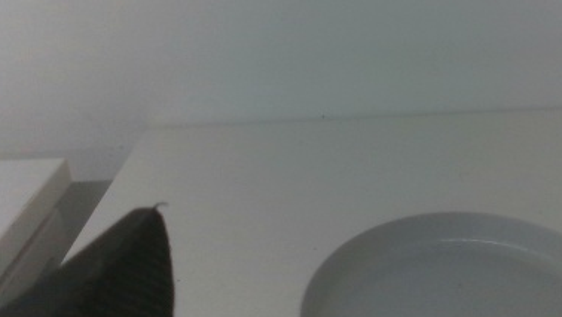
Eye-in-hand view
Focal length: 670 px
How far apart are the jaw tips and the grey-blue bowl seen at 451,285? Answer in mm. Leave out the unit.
323
